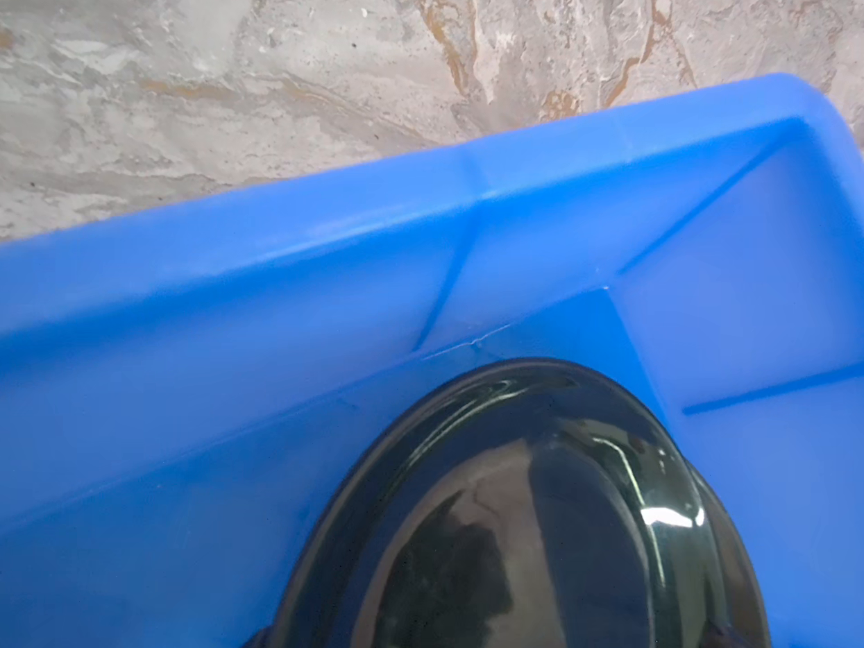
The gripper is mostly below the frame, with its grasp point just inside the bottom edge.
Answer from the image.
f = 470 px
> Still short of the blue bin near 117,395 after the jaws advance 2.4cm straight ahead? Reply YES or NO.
NO
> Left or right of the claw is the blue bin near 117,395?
Left
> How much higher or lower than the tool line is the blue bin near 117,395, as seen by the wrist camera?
Up: 4.8cm
